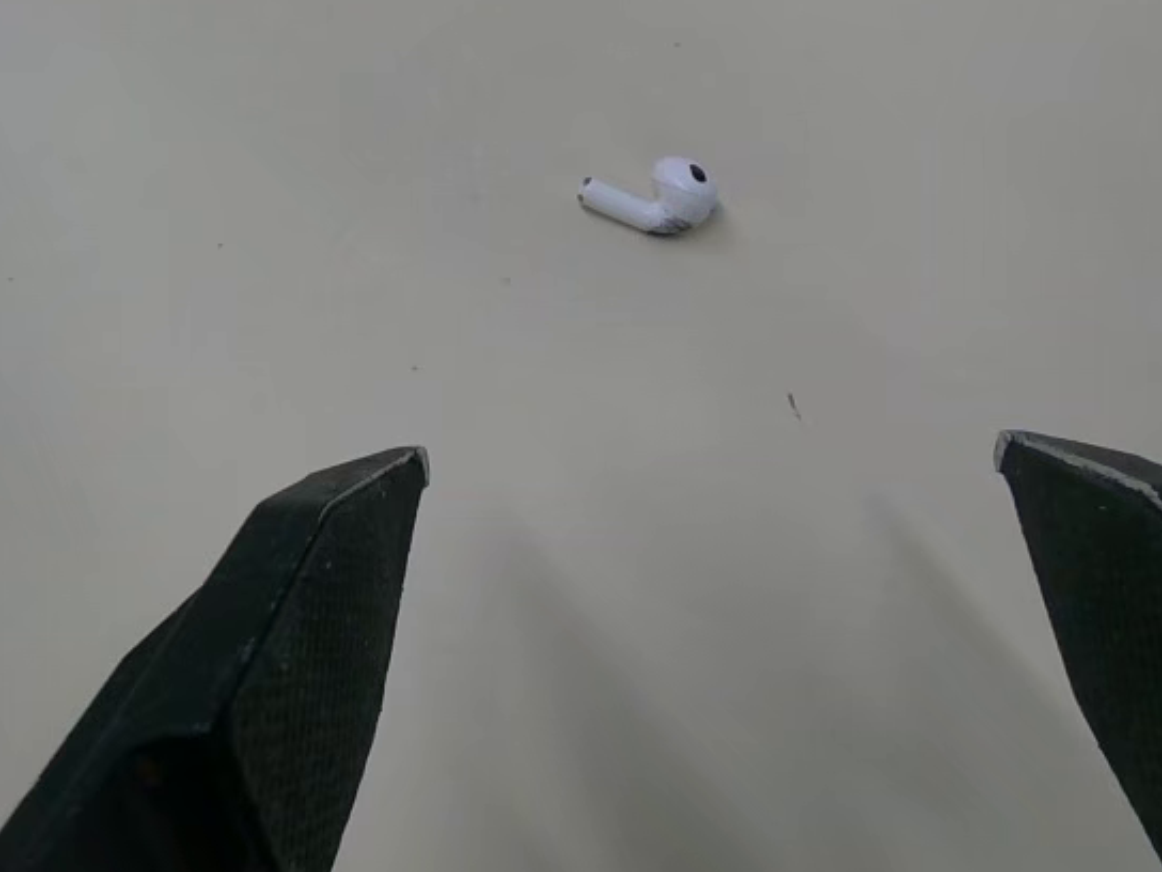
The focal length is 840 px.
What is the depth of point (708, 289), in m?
0.18
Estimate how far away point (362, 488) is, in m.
0.08
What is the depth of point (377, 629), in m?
0.08
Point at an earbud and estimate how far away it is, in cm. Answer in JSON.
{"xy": [686, 197], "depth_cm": 17.9}
